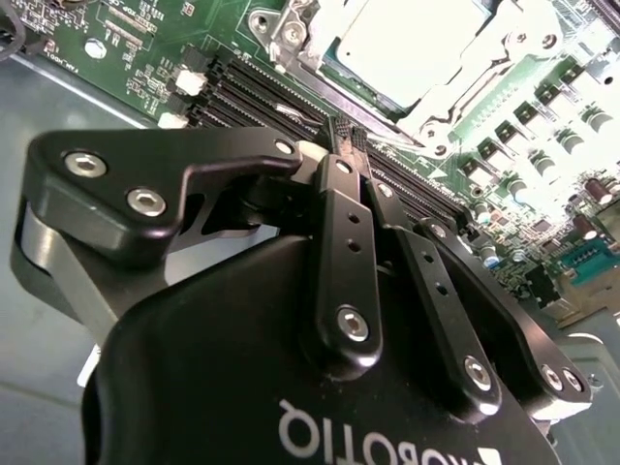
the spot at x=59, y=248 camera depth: 74 millimetres
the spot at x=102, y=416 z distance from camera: 53 millimetres
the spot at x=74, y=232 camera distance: 73 millimetres
